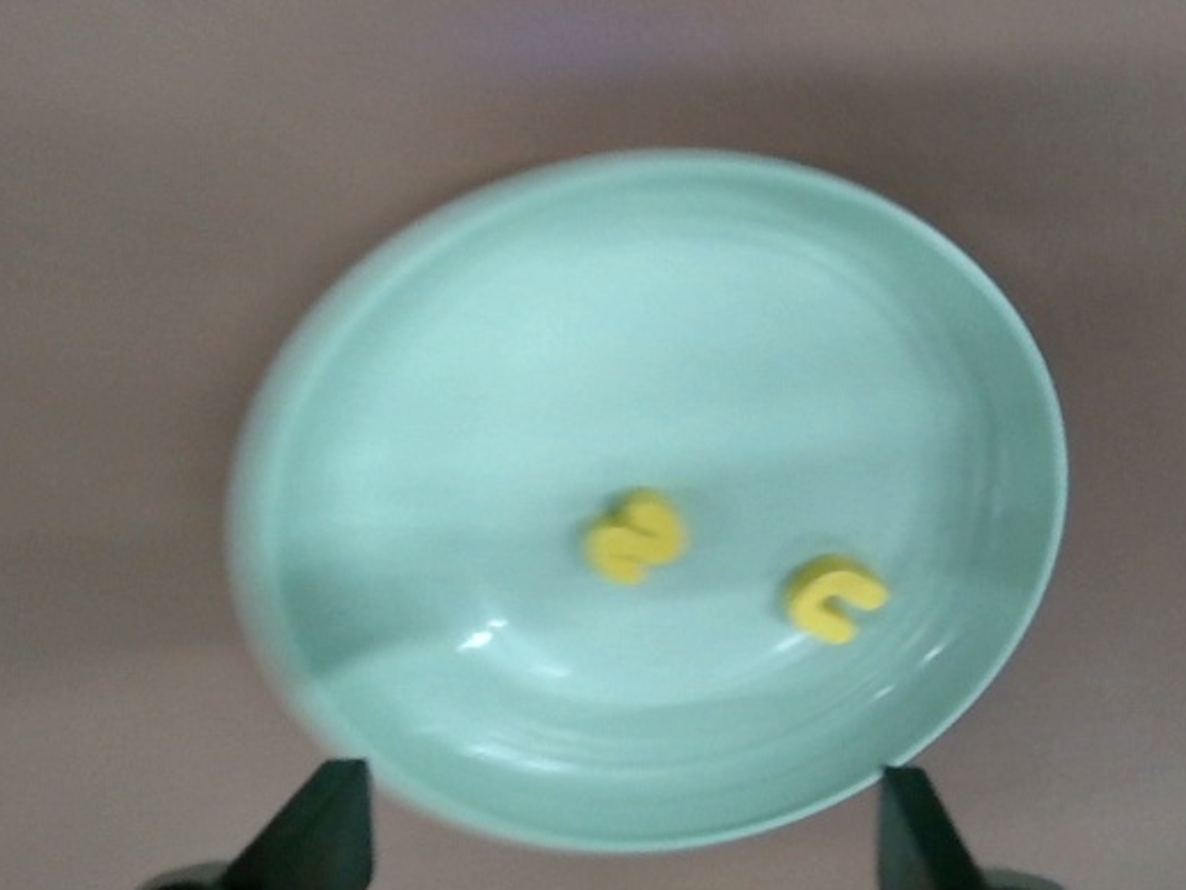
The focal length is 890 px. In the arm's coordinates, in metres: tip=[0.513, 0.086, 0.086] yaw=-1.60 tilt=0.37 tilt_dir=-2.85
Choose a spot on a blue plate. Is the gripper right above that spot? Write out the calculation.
Blue plate: at (723, 333)
Going straight down, the gripper lands at: (610, 556)
Gap right in the image ≈ 0.030 m
Gap up in the image ≈ 0.059 m
Image right, in the arm's axes = (cos(yaw), sin(yaw)) = (cos(-1.60), sin(-1.60)) = (-0.029, -1.000)
Image up, in the arm's axes = (-sin(yaw), cos(yaw)) = (1.000, -0.029)
Move = gap right × image right + gap up × image up = 0.030 × (-0.029, -1.000) + 0.059 × (1.000, -0.029) = (0.058, -0.032) m
New position = tip + move = (0.513, 0.086) + (0.058, -0.032) = (0.571, 0.054) m
Distance to move = √(0.058² + (-0.032)²) = 0.066 m
Lined up (within 0.02 m)? 0.066 ≥ 0.02, so no
